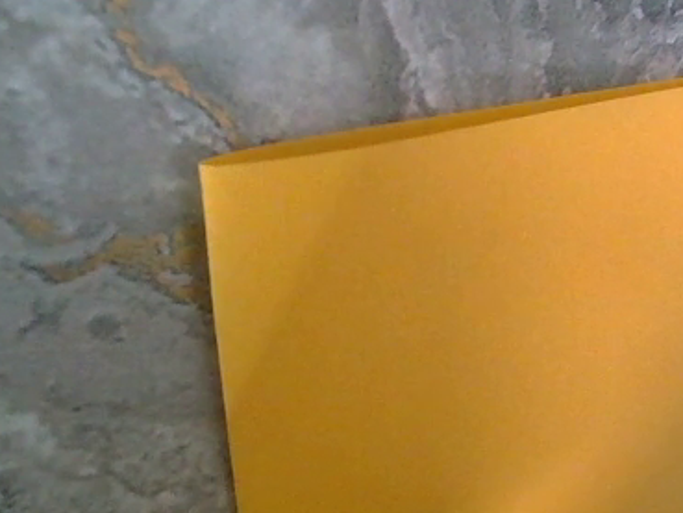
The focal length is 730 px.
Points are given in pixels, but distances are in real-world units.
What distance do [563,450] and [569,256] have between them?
0.031 m

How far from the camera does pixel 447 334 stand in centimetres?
8.1

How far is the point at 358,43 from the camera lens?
66mm

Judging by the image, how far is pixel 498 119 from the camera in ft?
0.249

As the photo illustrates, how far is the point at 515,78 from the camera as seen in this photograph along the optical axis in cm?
7.8

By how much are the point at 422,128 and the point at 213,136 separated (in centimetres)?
2.1

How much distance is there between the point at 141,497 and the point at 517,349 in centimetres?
4.7

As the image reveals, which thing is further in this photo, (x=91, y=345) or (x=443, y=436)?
(x=443, y=436)

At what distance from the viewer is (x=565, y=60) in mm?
81

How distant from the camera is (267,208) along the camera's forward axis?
0.212 ft

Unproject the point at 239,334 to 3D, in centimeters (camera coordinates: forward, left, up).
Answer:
(6.7, 0.9, -0.7)

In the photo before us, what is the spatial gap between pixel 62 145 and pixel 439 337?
0.043 meters

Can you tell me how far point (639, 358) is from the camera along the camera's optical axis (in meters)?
0.104

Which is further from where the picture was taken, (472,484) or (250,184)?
(472,484)

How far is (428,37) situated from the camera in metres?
0.070

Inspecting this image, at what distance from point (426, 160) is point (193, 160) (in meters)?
0.023

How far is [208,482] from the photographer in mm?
70

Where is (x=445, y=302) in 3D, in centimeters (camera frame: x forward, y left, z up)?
(7.9, -1.1, -0.5)

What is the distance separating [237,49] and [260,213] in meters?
0.013

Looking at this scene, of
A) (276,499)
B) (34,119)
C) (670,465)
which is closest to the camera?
(34,119)

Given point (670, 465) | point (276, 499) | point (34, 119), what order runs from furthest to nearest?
point (670, 465) → point (276, 499) → point (34, 119)

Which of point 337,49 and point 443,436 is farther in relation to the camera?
point 443,436

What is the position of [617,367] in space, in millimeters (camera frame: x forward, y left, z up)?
(101, -40, -16)
